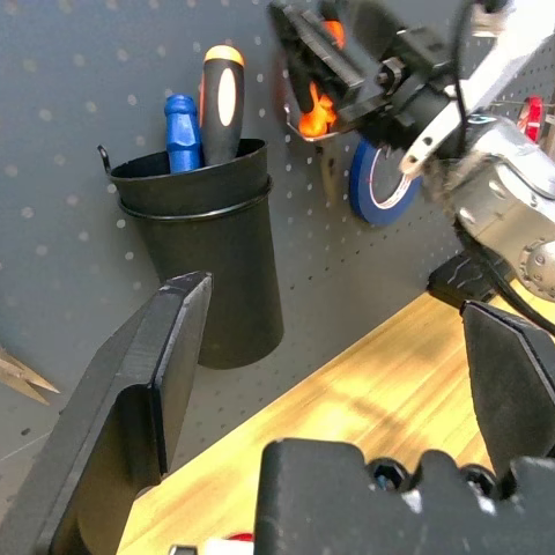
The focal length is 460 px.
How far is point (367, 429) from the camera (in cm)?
46.6
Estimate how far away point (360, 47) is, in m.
0.350
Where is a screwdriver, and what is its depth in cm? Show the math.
Location: (222, 86)
Endpoints: (200, 105), (243, 105)
Size in the image = 243 − 200 = 43 px
Real size ≈ 2.5 cm
Depth = focal length × real size / size in the image = 460 × 2.5 / 43 = 26.7 cm
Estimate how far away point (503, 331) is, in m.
0.108
